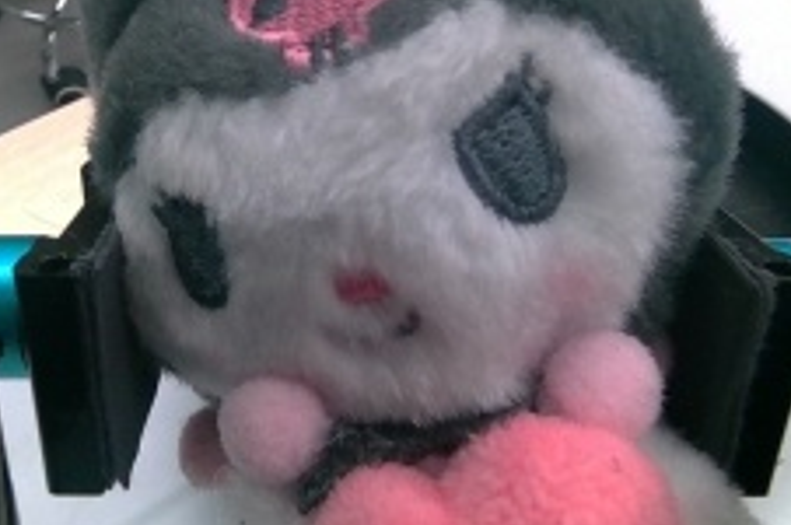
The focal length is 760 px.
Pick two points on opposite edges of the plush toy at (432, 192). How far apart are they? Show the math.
Physical size ≈ 6.4 cm
Edge pixels: (117, 222), (730, 164)
Size in the image = √((730 - 117)² + (222 - 164)²) = 616 px
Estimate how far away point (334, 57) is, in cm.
7.0
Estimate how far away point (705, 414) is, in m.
0.08
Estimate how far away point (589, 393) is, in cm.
7.1
